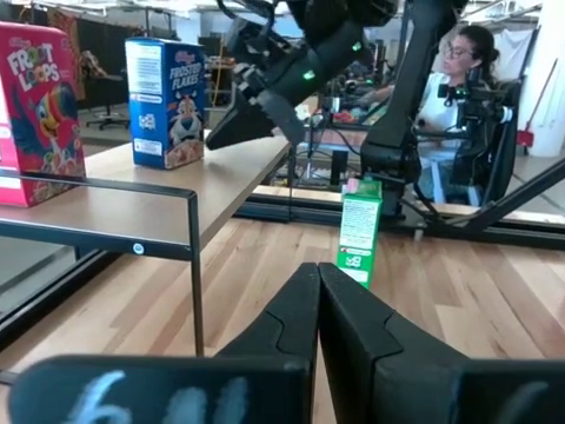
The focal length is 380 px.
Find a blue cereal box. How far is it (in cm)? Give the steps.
Pixel: (164, 63)
Edge pixels: (164, 40), (169, 168)
Apparent size = sqrt((169 - 164)**2 + (168 - 40)**2) = 128 px
Real size ~ 12.2 cm
Depth = focal length * real size / apparent size = 380 * 12.2 / 128 = 36.2 cm
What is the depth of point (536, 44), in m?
4.464
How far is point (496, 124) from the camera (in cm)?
150.6
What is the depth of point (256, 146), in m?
0.510
